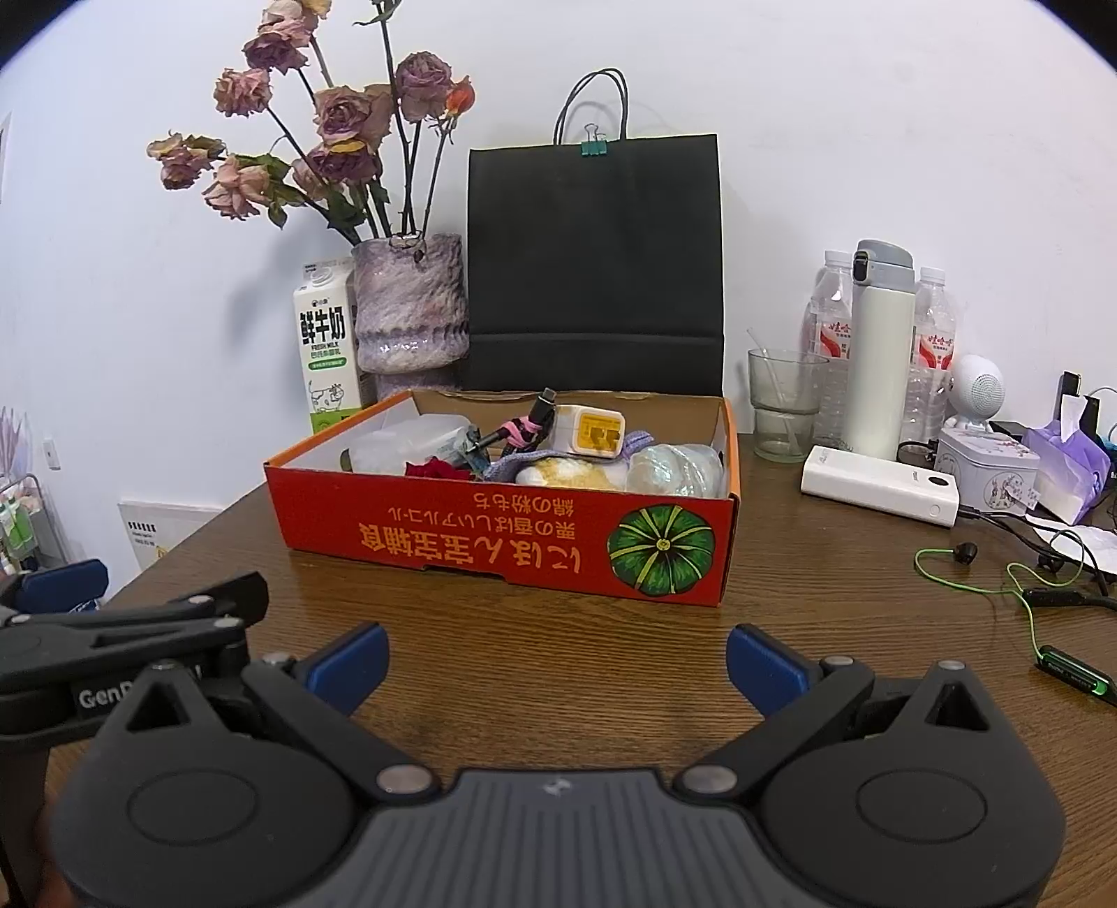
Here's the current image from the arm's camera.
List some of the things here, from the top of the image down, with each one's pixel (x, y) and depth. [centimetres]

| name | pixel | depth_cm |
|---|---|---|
| dried rose | [424, 80] | 33.4 |
| dried rose | [461, 98] | 31.9 |
| dried rose | [344, 114] | 33.1 |
| dried rose | [352, 160] | 37.3 |
| dried rose | [313, 186] | 44.8 |
| dried rose | [232, 192] | 36.3 |
| black paper bag | [600, 272] | 46.6 |
| clear plastic water bottle | [831, 297] | 48.4 |
| white thermos bottle | [883, 299] | 38.0 |
| milk carton | [324, 304] | 53.0 |
| clear plastic water bottle | [935, 315] | 45.8 |
| flower vase | [412, 318] | 49.7 |
| clear drinking glass | [785, 386] | 46.4 |
| white power bank | [891, 487] | 37.6 |
| red cardboard box | [667, 549] | 28.0 |

